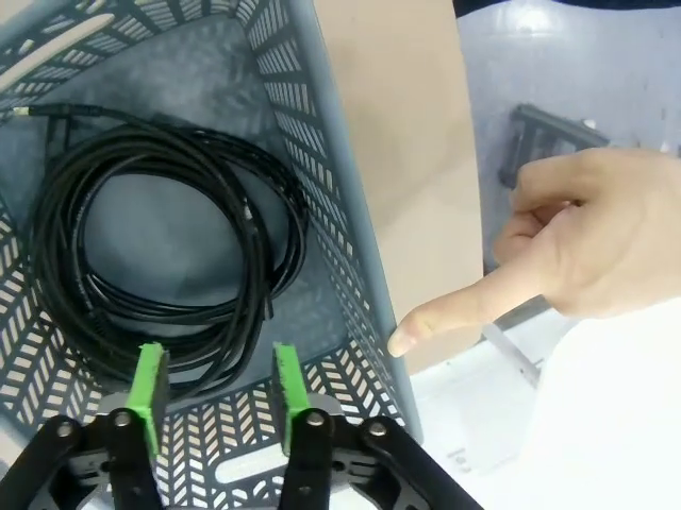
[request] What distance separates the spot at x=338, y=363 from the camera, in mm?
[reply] Approximately 326 mm.
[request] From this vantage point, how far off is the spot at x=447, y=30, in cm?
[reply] Its depth is about 23.9 cm.
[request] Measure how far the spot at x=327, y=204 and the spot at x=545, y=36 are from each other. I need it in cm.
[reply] Best guess: 145.2 cm.
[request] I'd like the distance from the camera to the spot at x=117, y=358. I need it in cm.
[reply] Around 22.9 cm.
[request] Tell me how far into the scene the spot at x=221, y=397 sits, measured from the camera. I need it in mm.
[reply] Depth: 327 mm.
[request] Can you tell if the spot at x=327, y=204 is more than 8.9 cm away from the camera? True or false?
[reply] true
